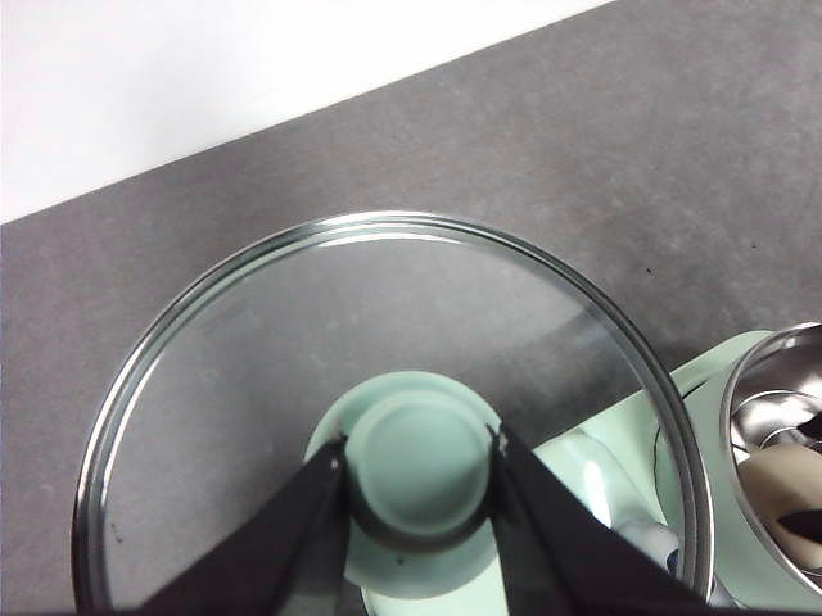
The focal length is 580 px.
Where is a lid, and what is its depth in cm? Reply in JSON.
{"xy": [475, 330], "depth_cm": 47.4}
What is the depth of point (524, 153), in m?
0.55
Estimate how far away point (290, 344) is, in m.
0.46
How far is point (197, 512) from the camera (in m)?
0.40
